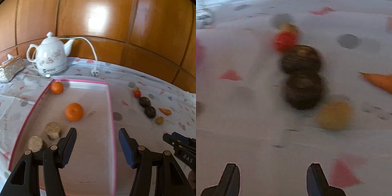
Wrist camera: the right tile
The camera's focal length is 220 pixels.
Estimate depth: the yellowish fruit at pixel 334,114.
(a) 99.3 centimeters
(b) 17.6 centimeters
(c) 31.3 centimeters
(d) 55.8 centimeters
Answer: b
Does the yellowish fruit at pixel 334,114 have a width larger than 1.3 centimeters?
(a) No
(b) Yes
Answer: b
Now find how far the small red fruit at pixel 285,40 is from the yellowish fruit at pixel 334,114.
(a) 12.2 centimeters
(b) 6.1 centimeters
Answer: a
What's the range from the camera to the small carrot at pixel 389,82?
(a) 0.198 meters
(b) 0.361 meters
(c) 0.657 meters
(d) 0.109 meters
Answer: a
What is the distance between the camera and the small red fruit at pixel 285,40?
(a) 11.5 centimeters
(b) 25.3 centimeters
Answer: b
